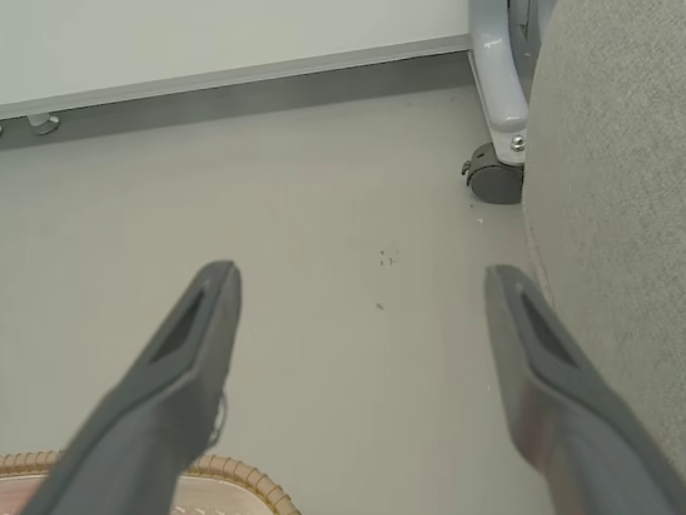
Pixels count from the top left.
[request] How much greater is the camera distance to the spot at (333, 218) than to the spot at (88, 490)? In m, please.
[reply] About 0.56 meters.
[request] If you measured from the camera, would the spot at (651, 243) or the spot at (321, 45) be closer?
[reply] The spot at (651, 243) is nearer.
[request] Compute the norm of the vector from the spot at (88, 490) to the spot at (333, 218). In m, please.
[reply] 0.57 meters
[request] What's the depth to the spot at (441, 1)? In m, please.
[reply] It's 0.65 meters away.
